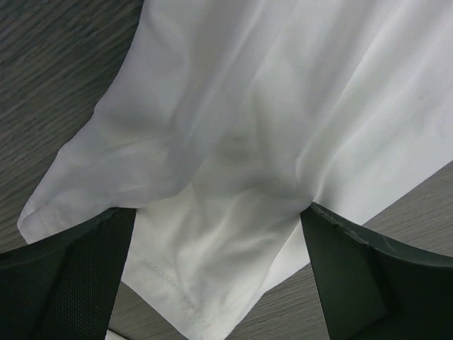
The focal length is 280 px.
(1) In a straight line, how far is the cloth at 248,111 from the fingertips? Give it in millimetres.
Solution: 54 millimetres.
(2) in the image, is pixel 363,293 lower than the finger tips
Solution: Yes.
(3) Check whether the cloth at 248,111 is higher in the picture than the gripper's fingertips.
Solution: Yes.
